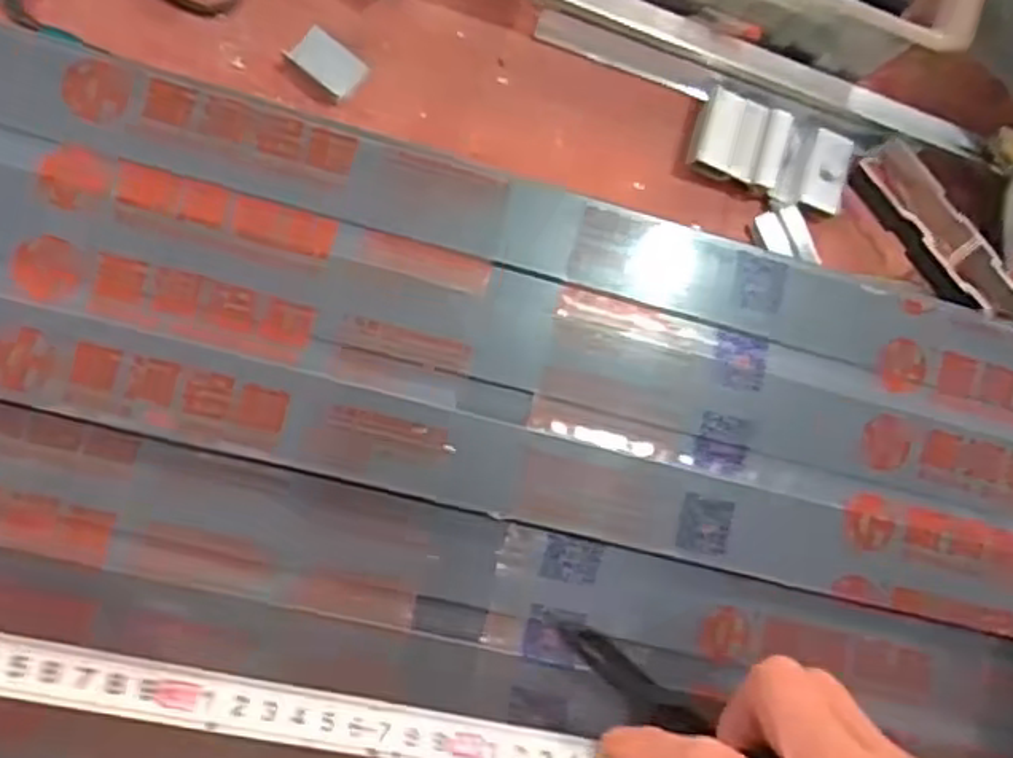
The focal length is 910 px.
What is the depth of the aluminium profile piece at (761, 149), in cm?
47.7
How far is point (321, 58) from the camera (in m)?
0.452
